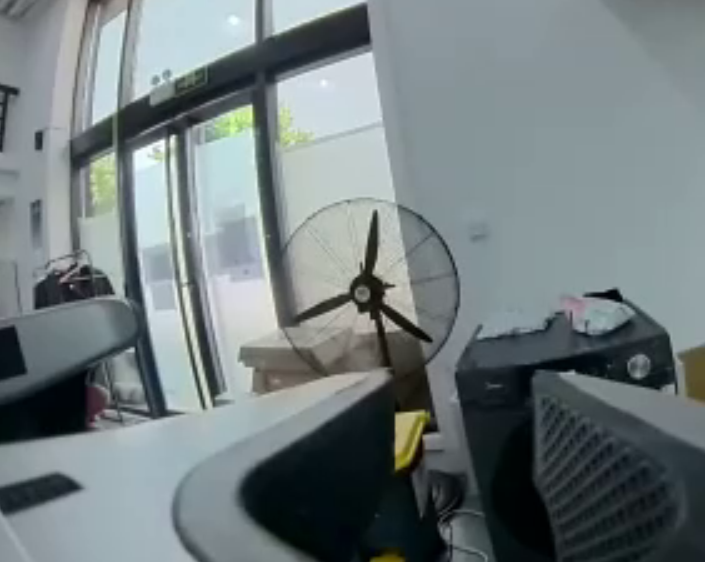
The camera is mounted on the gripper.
Looking at this photo, what's the depth of the small pale round dial at (636, 368) (metres)? Roughly is fine.
Answer: approximately 0.8 metres
Looking at this photo, what's the depth of the spot at pixel (638, 300) (metres)? Roughly is fine.
Answer: approximately 1.5 metres
Looking at this photo, what's the depth of the spot at pixel (163, 403) (metres)? Roughly is fine.
Answer: approximately 3.7 metres
Looking at this photo, what's the depth of the spot at pixel (448, 475) (metres)? Roughly is fine.
Answer: approximately 2.1 metres
Looking at this photo, what's the depth of the spot at pixel (406, 358) (metres)? Roughly is fine.
Answer: approximately 1.8 metres
